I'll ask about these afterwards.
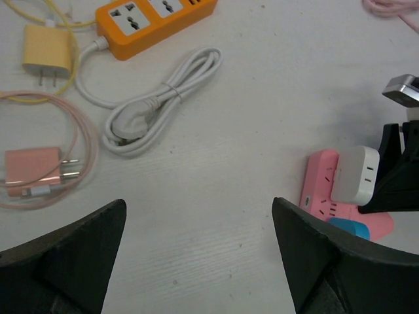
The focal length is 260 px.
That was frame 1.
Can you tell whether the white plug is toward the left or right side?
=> Right
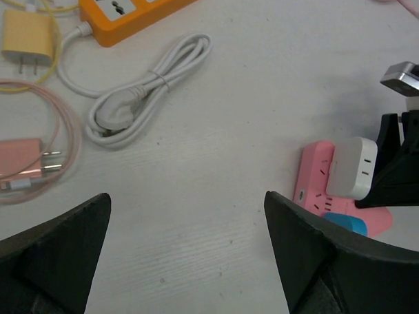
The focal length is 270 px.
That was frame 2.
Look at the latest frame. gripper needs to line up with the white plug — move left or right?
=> Right
